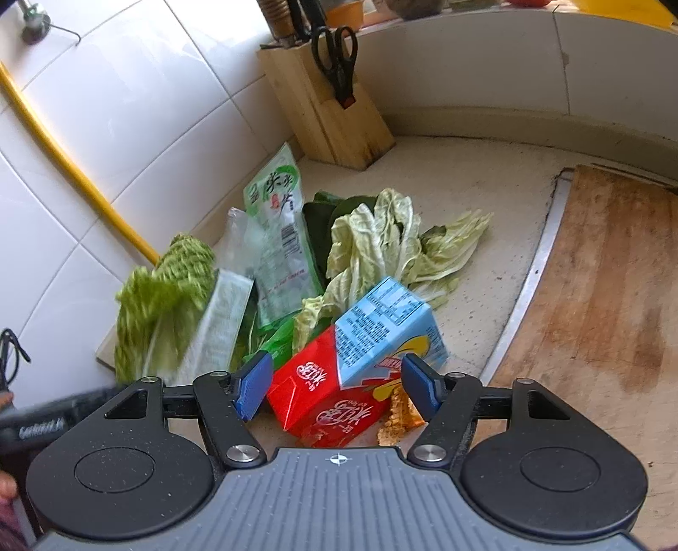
Question: Checking: how far is pixel x=389, y=324 from my camera right now?
A: 182 mm B: 724 mm C: 363 mm
Answer: A

Question: Distance from camera: which is greater, pixel x=408, y=226 or pixel x=481, y=51?
A: pixel x=481, y=51 B: pixel x=408, y=226
Answer: A

Question: Work out how far pixel x=76, y=330 is from the camera's viewpoint.
A: 189 mm B: 50 mm C: 97 mm D: 368 mm
Answer: D

